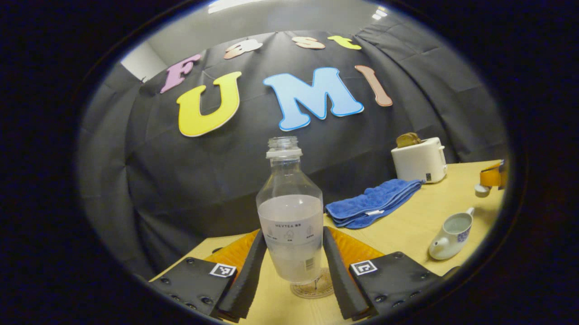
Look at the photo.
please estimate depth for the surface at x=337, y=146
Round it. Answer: About 52 cm.
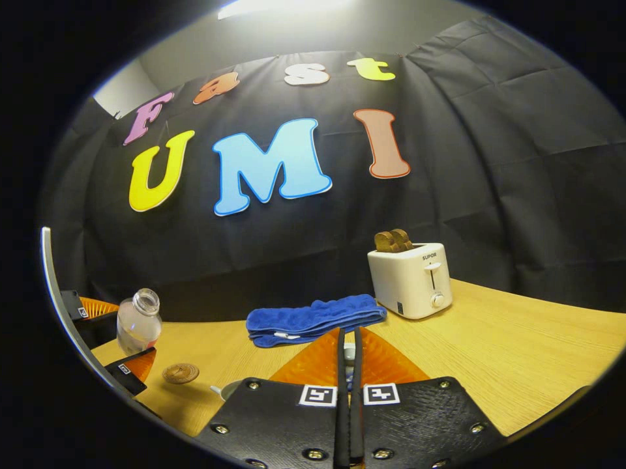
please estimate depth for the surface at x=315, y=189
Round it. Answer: About 66 cm.
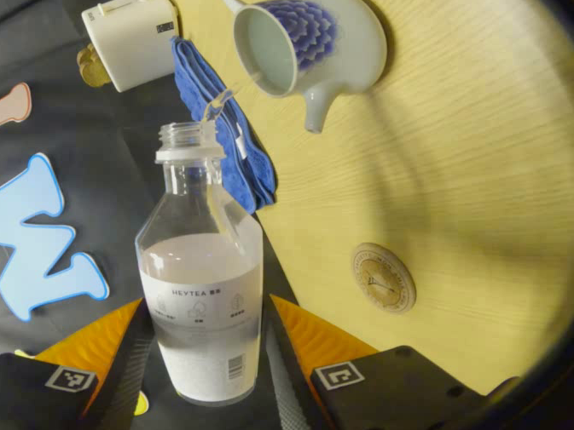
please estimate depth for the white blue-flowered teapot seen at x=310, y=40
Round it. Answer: About 9 cm.
